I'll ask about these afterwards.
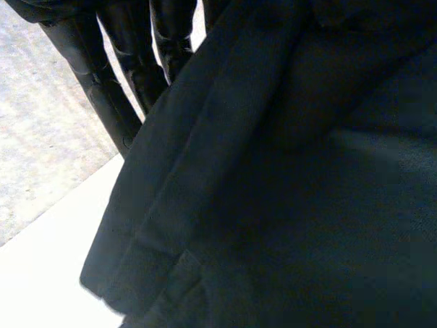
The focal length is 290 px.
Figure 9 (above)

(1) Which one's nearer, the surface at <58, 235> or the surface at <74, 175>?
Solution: surface at <58, 235>
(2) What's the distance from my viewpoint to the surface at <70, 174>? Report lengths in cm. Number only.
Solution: 53.5
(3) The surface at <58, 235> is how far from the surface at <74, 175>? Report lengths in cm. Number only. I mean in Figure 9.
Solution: 14.1
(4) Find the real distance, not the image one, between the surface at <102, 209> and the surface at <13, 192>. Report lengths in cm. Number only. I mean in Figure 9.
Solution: 18.0
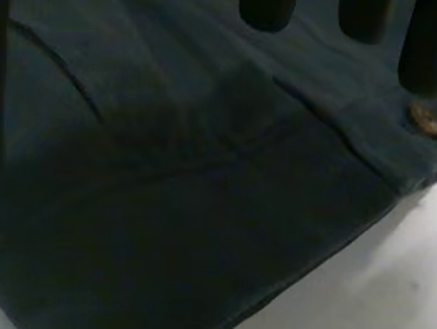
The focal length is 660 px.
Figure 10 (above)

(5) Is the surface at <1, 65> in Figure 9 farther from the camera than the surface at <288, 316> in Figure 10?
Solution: Yes.
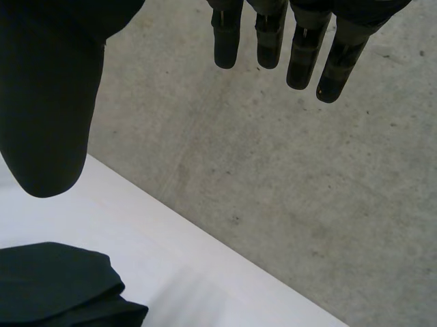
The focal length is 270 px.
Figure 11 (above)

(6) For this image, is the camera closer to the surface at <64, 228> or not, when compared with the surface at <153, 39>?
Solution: Yes.
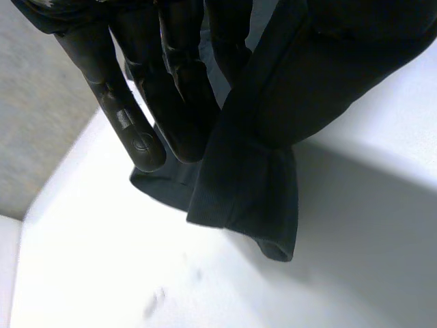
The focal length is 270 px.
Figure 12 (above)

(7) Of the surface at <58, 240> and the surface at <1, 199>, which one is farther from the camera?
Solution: surface at <1, 199>
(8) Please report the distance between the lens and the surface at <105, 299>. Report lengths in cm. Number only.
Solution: 37.3
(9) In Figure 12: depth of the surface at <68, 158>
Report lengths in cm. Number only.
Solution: 65.9
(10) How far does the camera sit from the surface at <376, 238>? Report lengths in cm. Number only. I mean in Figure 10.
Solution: 20.9
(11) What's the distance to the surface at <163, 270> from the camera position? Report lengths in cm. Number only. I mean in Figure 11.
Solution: 49.6
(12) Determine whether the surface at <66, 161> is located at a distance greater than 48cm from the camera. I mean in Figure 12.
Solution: Yes.
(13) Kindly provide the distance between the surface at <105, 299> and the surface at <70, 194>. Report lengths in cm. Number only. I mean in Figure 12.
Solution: 30.0
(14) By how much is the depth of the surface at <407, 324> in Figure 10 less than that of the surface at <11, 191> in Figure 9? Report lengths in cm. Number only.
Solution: 30.0
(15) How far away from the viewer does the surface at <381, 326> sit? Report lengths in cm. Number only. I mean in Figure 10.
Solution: 17.8
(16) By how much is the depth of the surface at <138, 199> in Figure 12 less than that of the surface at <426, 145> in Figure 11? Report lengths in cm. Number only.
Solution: 12.0
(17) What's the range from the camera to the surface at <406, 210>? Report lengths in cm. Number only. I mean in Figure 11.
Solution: 57.7
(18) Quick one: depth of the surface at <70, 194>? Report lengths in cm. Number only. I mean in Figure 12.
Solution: 58.7
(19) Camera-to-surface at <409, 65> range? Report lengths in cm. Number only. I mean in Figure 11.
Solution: 55.6
